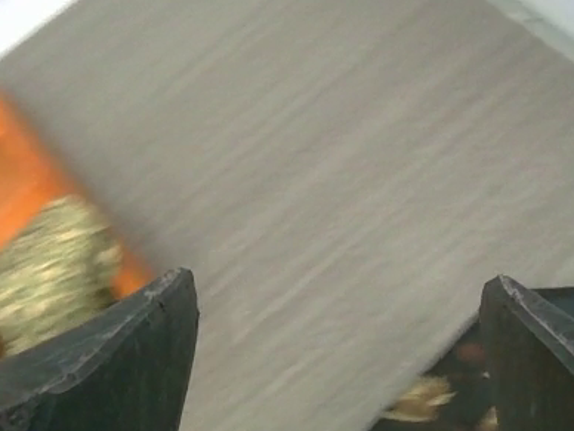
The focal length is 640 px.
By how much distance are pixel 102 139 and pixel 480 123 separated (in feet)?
0.815

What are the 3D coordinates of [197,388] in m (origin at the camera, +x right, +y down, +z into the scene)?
(-0.046, 0.091, 0.343)

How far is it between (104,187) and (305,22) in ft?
0.555

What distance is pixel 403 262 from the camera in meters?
0.331

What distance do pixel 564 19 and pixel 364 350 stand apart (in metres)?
0.222

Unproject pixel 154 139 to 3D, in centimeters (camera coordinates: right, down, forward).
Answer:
(-8.5, -4.9, 42.6)

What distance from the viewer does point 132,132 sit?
436 millimetres

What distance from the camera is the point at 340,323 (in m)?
0.329

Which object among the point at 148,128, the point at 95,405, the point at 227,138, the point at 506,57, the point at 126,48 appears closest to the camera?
the point at 95,405

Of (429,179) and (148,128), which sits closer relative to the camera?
(429,179)

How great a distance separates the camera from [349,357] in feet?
1.051

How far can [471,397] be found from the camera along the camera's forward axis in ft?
0.947

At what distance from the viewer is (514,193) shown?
12.79 inches

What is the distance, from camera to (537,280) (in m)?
0.302

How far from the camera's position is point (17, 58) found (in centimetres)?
50.9

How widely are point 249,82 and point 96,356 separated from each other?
340 mm

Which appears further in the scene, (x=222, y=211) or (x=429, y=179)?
(x=222, y=211)

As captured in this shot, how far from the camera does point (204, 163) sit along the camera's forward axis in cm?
40.4

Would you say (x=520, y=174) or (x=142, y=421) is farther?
(x=520, y=174)

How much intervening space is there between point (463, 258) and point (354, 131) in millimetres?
104

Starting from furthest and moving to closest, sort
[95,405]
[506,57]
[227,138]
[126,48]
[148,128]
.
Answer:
1. [126,48]
2. [148,128]
3. [227,138]
4. [506,57]
5. [95,405]

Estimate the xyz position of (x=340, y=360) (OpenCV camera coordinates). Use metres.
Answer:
(0.028, 0.073, 0.322)

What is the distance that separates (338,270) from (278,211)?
0.053 metres
